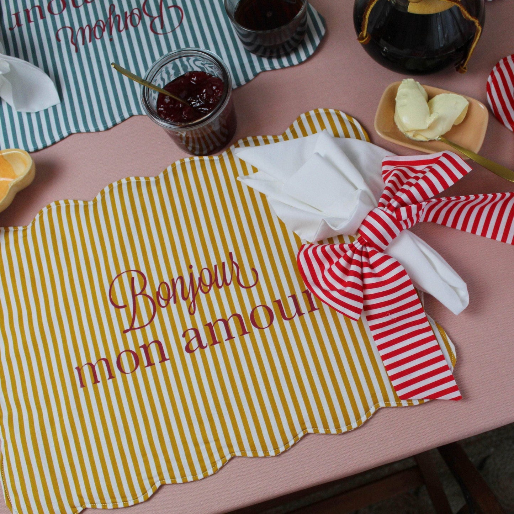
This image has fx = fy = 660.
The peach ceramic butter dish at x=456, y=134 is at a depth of 28 inches.
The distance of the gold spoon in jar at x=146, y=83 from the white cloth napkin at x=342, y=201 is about 9 inches.
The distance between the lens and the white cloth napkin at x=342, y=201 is 27 inches.
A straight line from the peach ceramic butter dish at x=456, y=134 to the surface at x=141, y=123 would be 14 inches long.
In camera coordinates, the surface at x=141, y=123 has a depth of 30 inches.
